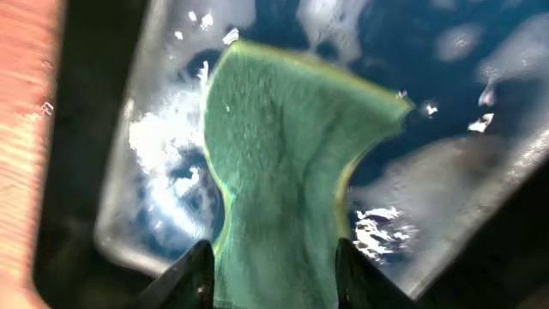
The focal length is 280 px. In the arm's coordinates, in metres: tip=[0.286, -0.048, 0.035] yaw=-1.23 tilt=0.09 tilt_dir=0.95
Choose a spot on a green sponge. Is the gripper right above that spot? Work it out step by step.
Green sponge: at (283, 154)
Spot straight below the gripper: (276, 212)
Error right in the picture ≈ 0.002 m
Error up in the picture ≈ 0.023 m
Picture right, in the arm's axes = (cos(yaw), sin(yaw)) = (cos(-1.23), sin(-1.23)) = (0.334, -0.942)
Picture up, in the arm's axes = (-sin(yaw), cos(yaw)) = (0.942, 0.334)
Move = error right × picture right + error up × picture up = 0.002 × (0.334, -0.942) + 0.023 × (0.942, 0.334) = (0.022, 0.006) m
Goal = tip + move = (0.286, -0.048) + (0.022, 0.006) = (0.308, -0.042) m
Distance to move = √(0.022² + 0.006²) = 0.023 m
Lined up (within 0.02 m)? 0.023 ≥ 0.02, so no
